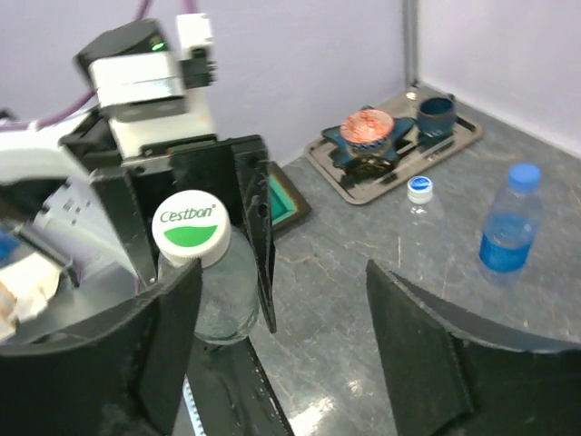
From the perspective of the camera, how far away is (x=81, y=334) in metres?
0.076

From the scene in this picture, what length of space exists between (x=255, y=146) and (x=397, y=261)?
48.4 centimetres

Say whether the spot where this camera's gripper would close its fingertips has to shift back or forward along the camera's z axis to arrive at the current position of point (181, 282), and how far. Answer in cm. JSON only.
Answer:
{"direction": "back", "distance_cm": 2.9}

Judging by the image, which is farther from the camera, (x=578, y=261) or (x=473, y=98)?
(x=473, y=98)

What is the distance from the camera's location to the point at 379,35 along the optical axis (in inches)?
34.59

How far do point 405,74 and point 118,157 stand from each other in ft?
2.970

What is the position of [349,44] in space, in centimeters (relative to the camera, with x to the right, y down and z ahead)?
(14.8, -42.3, 85.5)

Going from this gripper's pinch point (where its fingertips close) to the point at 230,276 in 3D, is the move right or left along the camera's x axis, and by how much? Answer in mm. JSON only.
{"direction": "left", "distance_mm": 29}

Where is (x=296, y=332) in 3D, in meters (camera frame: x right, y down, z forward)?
(0.013, 0.194, 0.604)

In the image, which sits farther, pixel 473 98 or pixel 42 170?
pixel 473 98

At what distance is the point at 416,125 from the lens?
32.98 inches

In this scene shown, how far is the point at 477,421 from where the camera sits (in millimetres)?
67

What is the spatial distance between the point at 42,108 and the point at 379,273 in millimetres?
735

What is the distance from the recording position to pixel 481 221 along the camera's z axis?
25.23 inches

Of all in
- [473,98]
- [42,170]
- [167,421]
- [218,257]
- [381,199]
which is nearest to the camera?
[167,421]

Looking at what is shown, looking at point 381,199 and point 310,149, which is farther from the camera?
point 310,149

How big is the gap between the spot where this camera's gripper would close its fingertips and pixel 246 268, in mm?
54

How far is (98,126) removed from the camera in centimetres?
32.2

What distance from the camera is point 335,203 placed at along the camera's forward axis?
764 millimetres

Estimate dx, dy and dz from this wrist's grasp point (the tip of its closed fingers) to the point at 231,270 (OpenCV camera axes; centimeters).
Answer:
(-2.8, 0.6, 3.8)

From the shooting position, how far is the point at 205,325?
8.17 inches

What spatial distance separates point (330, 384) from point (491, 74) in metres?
0.727

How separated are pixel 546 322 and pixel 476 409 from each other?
0.569m

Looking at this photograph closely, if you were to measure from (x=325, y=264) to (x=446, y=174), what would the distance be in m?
0.317

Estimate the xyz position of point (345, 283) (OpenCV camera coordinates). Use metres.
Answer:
(0.102, 0.117, 0.638)

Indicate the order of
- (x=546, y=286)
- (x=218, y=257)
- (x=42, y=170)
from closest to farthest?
1. (x=218, y=257)
2. (x=42, y=170)
3. (x=546, y=286)

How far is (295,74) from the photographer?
0.835m
